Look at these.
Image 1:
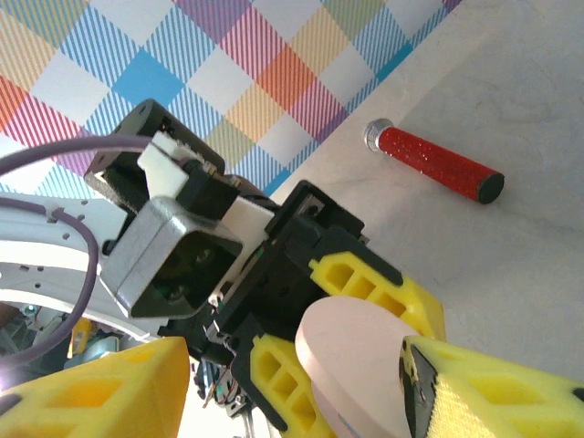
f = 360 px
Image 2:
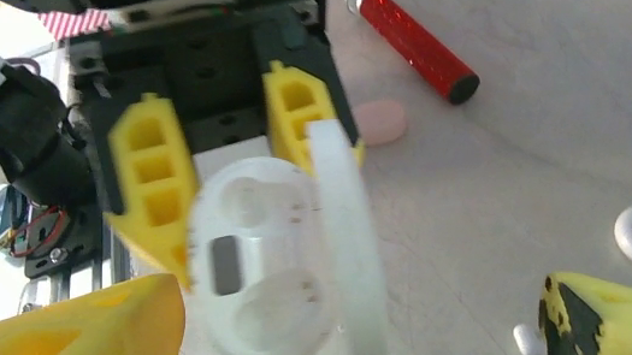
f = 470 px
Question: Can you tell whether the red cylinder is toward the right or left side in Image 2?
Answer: right

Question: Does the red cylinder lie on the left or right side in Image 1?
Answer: right

